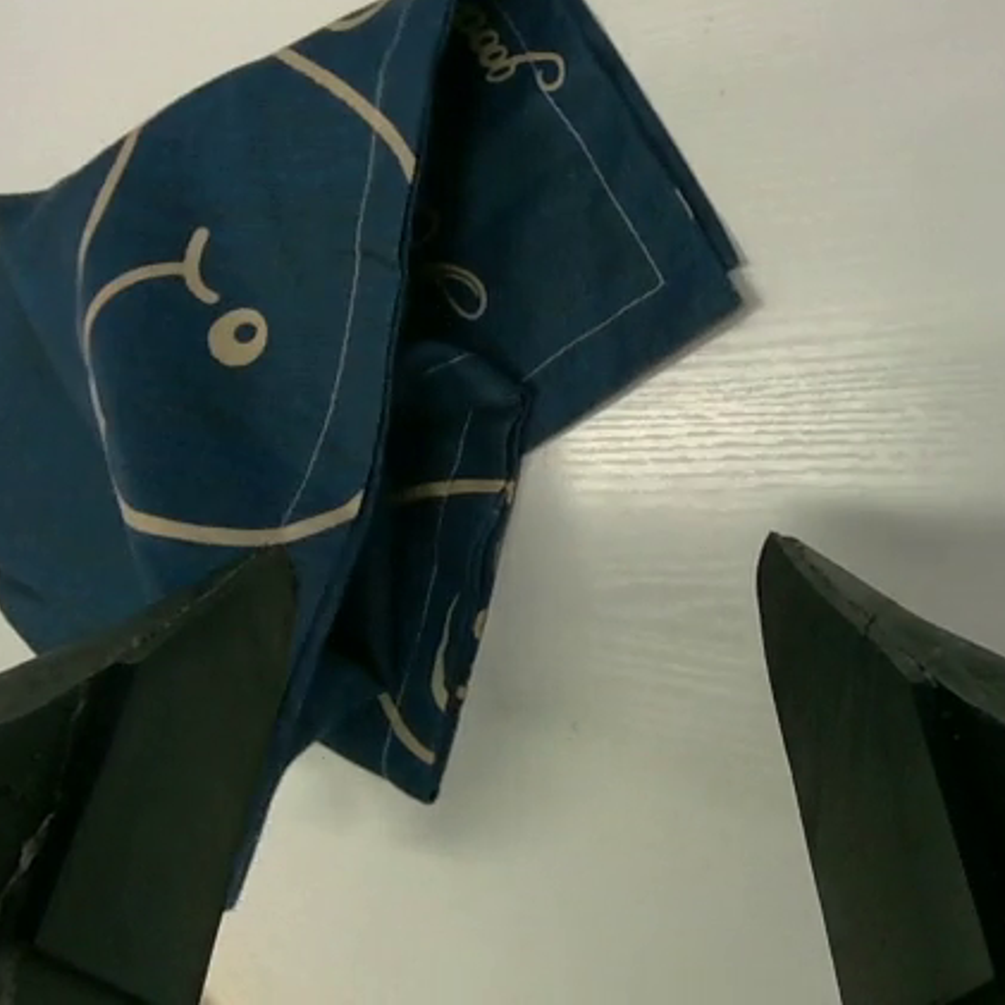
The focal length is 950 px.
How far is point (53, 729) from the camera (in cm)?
8.0
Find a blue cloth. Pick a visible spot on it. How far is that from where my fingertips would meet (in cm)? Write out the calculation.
Where the fingertips would meet: at (525, 561), depth ≈ 14.9 cm
Blue cloth: at (297, 323), depth ≈ 27.1 cm
Forward = object depth - fingertip depth = 27.1 - 14.9 = 12.2 cm
Right of the fingertips ≈ -7.0 cm
Down from the fingertips ≈ -5.2 cm
Total distance = √(forward² + right² + down²) = √(12.2² + (-7.0)² + (-5.2)²) = 15.0 cm
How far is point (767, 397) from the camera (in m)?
0.25
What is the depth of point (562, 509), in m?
0.28
